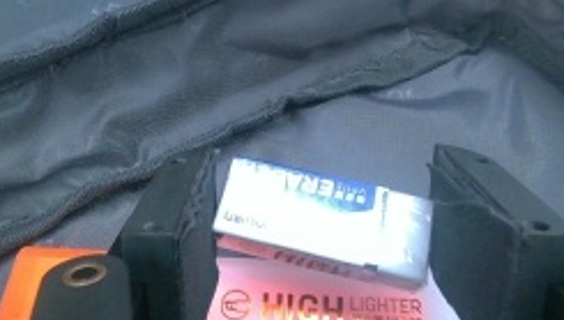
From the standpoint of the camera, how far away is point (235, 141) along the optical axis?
154 millimetres

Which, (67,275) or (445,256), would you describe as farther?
(445,256)

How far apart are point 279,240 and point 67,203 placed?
0.08m

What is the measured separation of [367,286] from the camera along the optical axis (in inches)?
4.60

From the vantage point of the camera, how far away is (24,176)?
0.461 feet

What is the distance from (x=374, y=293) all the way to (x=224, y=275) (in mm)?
35

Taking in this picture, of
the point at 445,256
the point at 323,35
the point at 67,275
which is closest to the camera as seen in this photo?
the point at 67,275

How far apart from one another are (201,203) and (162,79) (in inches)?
3.12

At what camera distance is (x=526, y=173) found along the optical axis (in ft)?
0.48

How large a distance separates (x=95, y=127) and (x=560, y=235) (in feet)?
0.40

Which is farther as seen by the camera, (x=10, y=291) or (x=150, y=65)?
(x=150, y=65)

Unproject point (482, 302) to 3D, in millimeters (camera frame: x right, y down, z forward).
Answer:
(30, 21, 75)

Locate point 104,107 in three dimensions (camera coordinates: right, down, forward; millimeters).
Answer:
(-52, -15, 146)

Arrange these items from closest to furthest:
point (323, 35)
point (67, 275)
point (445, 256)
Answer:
1. point (67, 275)
2. point (445, 256)
3. point (323, 35)

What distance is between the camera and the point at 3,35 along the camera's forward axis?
14.0 centimetres

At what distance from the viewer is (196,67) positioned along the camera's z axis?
0.15 metres

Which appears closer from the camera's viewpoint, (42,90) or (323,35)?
(42,90)

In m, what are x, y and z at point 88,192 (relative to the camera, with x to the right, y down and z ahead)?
(-0.054, 0.009, 0.140)

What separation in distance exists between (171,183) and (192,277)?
1.7 centimetres

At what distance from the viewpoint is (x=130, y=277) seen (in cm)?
6.8

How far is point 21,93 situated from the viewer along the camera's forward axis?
5.34 inches

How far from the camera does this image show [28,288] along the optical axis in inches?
4.61
